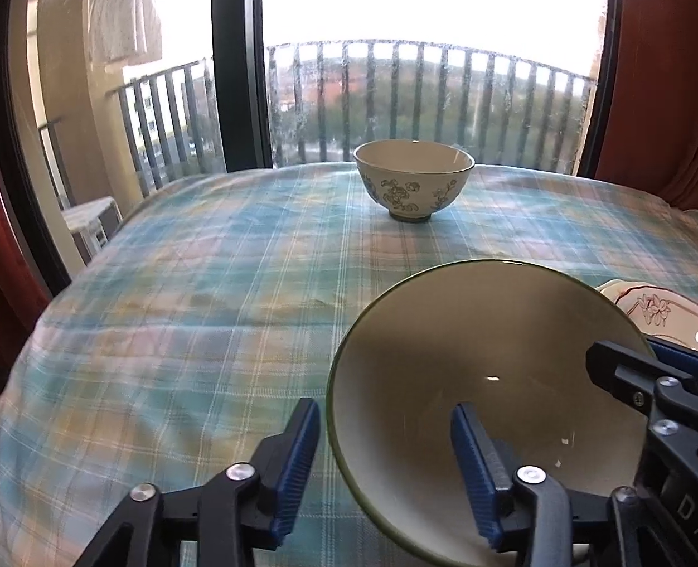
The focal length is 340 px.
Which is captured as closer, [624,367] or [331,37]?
[624,367]

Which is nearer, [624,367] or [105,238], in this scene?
[624,367]

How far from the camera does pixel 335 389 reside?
0.109 metres

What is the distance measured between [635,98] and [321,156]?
72.27 inches

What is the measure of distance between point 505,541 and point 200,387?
0.644 feet

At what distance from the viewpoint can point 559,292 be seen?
0.130 metres

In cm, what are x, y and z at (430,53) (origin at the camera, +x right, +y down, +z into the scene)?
(41.1, -130.8, 157.8)

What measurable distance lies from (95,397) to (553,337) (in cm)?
29.1

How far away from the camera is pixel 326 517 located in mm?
137

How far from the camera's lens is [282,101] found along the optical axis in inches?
71.68

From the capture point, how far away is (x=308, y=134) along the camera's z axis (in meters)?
1.955

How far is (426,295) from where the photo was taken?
0.142m

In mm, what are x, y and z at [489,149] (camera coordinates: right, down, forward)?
(854, -865, 1907)

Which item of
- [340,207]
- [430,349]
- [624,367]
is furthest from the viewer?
[340,207]

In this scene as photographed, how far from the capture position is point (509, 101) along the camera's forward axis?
169.1 centimetres

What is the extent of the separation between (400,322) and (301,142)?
2.079 meters

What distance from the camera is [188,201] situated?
43.2 cm

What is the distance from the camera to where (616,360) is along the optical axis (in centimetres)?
9.4

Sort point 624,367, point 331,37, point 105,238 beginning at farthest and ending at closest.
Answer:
point 331,37, point 105,238, point 624,367

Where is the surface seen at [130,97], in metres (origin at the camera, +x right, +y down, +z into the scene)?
(-1.505, -1.298, 1.732)

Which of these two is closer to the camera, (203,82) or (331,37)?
(331,37)

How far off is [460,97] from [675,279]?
182.7 cm

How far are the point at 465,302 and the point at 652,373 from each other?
8.5 centimetres
